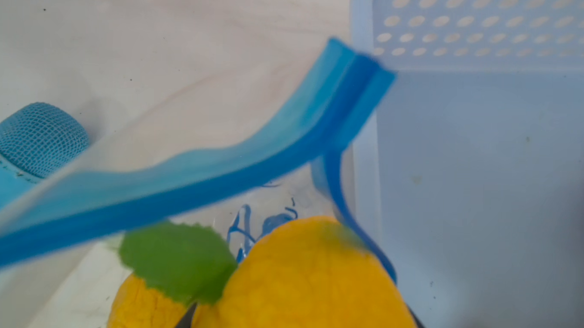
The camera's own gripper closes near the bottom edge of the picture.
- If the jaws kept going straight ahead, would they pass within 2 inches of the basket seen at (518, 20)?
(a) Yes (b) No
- (b)
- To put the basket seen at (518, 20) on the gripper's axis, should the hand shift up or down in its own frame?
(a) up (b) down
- (a)
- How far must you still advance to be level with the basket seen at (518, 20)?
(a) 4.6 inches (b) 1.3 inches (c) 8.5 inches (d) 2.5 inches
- (a)
